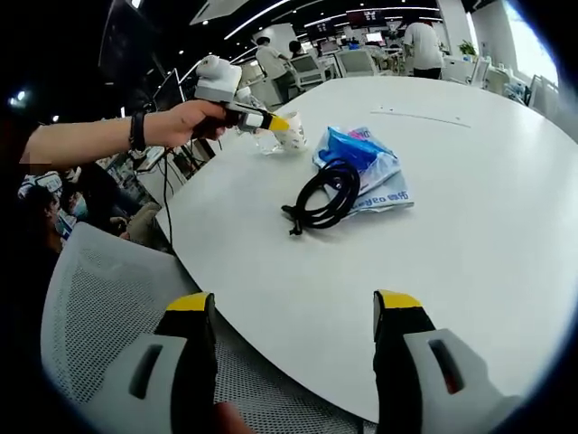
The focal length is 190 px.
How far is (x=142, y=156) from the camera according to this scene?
2.202ft

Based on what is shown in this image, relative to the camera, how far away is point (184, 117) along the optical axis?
0.714 ft

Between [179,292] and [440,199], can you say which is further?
[179,292]

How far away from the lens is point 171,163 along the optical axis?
5.091ft

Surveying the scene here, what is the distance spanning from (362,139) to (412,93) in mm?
448

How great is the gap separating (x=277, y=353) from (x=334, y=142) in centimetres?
31.1

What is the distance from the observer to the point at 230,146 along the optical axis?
2.043 feet

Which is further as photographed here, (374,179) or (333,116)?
(333,116)

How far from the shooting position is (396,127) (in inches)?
13.88

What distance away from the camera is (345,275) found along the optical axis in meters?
0.192

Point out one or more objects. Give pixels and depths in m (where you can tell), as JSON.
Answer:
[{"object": "round white table", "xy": [470, 226]}, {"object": "clear bag", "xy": [361, 158]}, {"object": "grey mesh chair", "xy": [99, 298]}, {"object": "cup", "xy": [292, 137], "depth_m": 0.367}, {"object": "coiled black cable", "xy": [325, 194]}]

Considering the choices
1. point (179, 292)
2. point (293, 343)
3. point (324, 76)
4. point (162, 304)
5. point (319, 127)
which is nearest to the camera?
point (293, 343)

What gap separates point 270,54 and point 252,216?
3.372 m

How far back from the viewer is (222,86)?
0.222 meters

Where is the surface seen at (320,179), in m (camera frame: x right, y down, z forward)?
(0.043, -0.052, 0.289)

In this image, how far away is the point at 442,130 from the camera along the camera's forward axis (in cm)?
29.6

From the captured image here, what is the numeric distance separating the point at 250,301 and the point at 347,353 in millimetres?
126

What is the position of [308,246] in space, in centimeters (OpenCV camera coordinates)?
(2.0, 4.1, 23.5)
